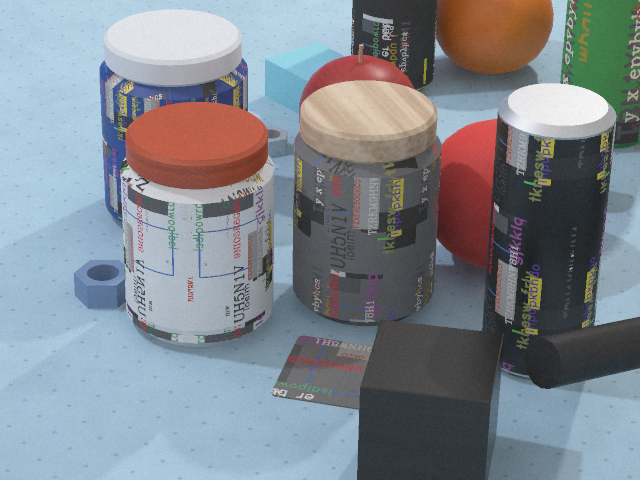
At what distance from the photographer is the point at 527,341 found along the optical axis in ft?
2.77

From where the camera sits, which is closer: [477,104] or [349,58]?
[349,58]

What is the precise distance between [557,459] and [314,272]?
16.0 centimetres

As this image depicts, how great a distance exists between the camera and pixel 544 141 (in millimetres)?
793

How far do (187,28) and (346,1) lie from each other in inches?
13.12

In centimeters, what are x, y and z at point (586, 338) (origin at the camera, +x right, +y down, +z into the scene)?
(11.2, 4.1, 75.8)

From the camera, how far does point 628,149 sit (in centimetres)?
107.6

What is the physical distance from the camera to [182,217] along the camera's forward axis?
83.7 cm

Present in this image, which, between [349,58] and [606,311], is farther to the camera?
[349,58]

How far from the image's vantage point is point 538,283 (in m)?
0.83

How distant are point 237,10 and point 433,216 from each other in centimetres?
41.5

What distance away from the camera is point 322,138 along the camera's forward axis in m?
0.85

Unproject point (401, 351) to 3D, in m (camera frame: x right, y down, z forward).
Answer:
(0.035, 0.048, 0.777)

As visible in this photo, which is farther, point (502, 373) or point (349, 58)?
point (349, 58)

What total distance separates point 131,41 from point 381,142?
0.17 m

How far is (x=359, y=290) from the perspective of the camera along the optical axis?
881 millimetres

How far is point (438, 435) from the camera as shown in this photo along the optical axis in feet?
2.49
